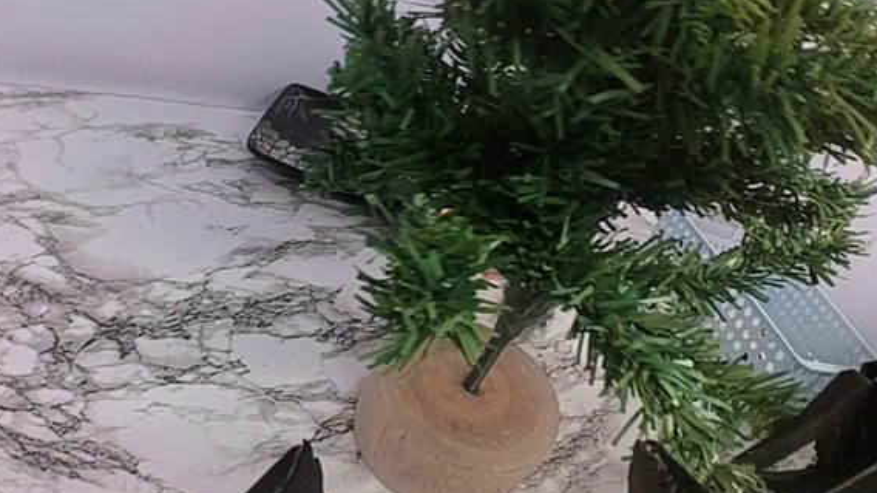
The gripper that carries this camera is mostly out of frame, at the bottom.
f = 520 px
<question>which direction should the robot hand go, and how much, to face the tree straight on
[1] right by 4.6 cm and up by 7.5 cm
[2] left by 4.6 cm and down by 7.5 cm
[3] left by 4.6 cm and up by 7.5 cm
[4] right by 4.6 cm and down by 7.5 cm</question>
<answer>1</answer>
